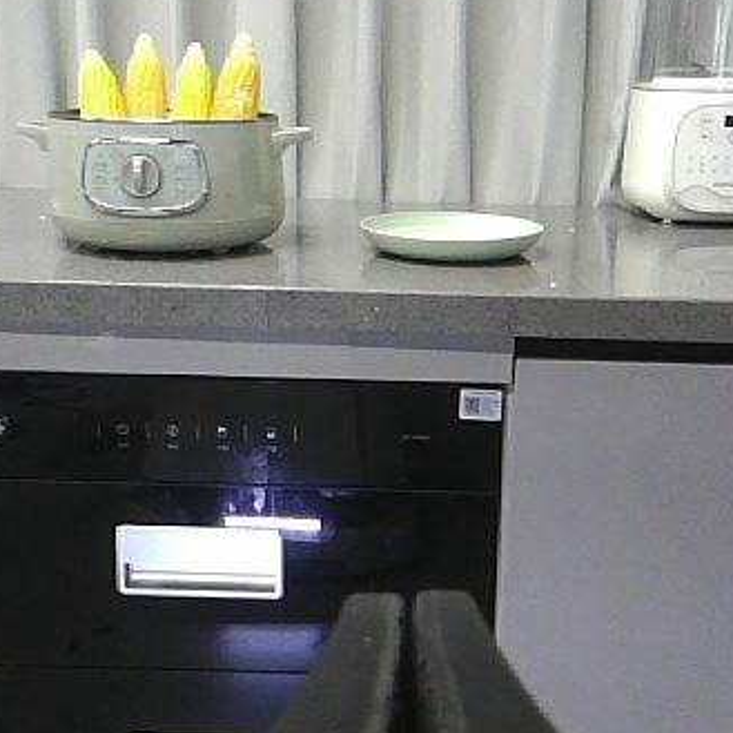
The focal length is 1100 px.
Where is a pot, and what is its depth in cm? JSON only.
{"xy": [137, 186], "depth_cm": 104.6}
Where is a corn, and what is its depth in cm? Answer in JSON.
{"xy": [103, 99], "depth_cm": 116.5}
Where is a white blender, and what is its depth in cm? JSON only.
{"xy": [711, 121], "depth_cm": 138.2}
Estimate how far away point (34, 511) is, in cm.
106.9
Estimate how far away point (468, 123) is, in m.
1.598
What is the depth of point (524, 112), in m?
1.593
